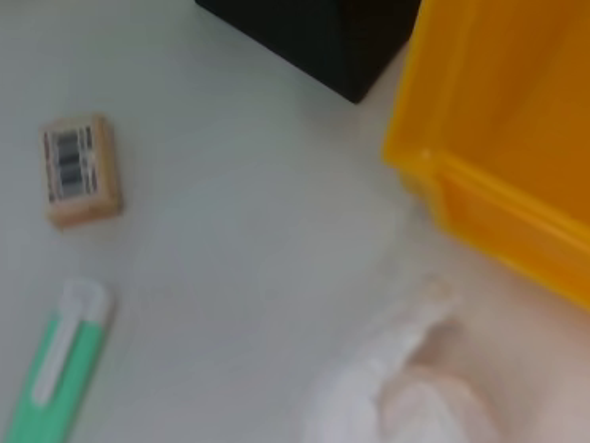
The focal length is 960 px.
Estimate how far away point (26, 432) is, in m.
0.275
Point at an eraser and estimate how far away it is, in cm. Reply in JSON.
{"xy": [78, 146], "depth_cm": 30.3}
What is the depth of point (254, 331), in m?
0.282
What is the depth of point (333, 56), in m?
0.286
